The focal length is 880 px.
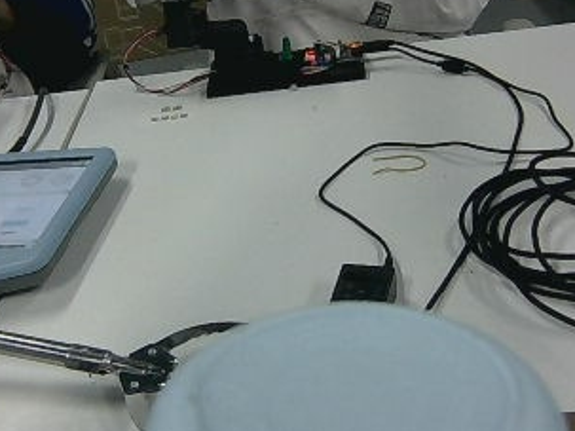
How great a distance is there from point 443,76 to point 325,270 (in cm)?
36.6

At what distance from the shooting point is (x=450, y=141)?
3.002ft

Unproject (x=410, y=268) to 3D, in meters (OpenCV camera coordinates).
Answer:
(0.106, 0.045, 0.757)

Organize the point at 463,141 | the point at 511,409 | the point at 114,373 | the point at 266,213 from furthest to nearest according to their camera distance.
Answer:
the point at 463,141
the point at 266,213
the point at 114,373
the point at 511,409

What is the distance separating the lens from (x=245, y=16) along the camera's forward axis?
51.24 inches

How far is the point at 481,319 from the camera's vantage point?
69.8cm

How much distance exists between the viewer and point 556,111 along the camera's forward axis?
93.0cm

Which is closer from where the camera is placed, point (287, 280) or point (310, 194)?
point (287, 280)

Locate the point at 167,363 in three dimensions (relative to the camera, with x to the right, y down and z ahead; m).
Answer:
(-0.092, 0.113, 0.682)

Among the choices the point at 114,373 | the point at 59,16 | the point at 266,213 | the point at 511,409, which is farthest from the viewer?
the point at 59,16

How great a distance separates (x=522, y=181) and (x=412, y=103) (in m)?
0.207

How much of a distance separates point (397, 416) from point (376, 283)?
591 millimetres

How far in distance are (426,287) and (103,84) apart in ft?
1.944

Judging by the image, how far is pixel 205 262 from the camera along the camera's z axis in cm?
80.5

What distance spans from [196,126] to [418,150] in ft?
0.885

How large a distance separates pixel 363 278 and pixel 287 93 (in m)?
0.396

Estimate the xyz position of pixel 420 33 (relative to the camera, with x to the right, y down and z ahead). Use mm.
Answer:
(202, -277, 1323)

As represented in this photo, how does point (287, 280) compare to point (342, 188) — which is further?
point (342, 188)

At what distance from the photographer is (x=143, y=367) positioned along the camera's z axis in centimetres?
67.5

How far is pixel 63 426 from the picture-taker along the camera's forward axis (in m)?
0.668

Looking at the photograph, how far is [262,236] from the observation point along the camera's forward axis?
826 mm

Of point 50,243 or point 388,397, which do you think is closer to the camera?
point 388,397

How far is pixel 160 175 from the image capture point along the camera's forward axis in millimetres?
939
